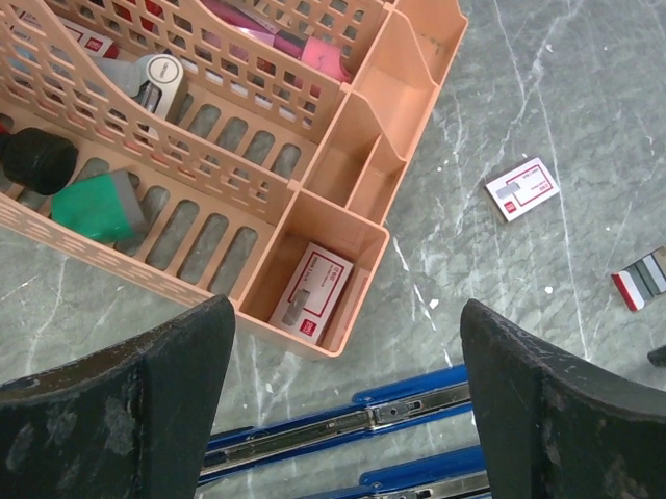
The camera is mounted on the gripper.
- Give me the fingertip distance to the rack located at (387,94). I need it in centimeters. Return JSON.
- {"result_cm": 27.7}
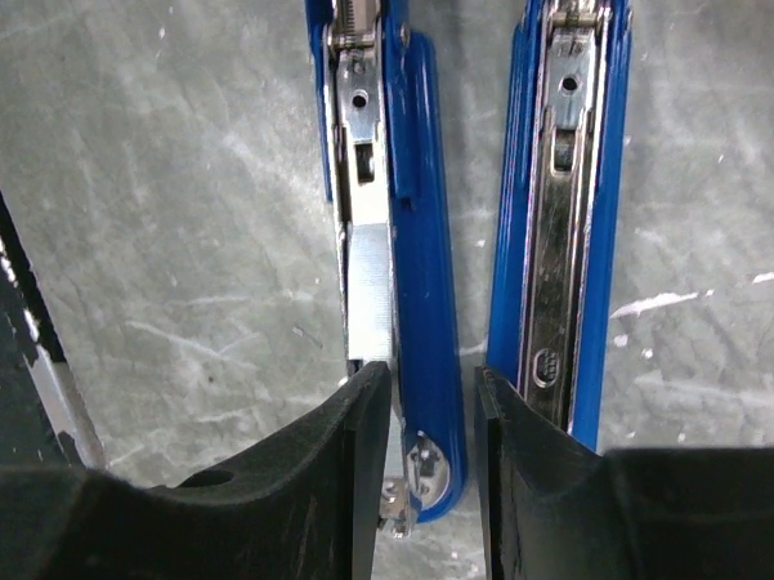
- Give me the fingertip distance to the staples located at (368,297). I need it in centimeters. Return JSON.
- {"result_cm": 2.7}
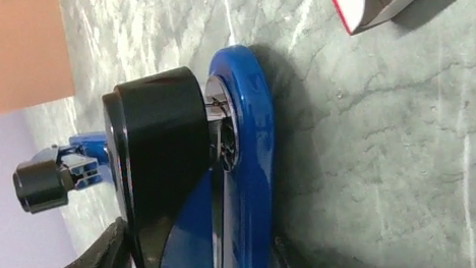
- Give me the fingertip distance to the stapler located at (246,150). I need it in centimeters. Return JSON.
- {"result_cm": 4.3}
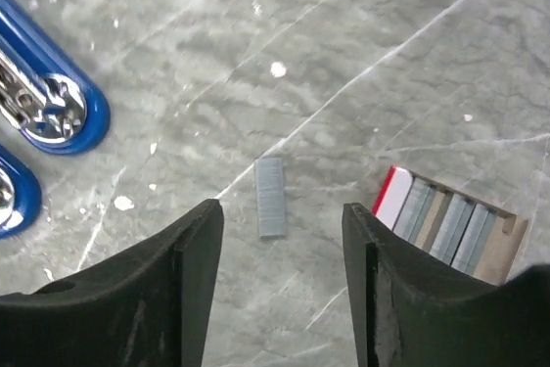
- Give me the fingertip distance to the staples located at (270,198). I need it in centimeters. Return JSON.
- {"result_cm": 4.7}
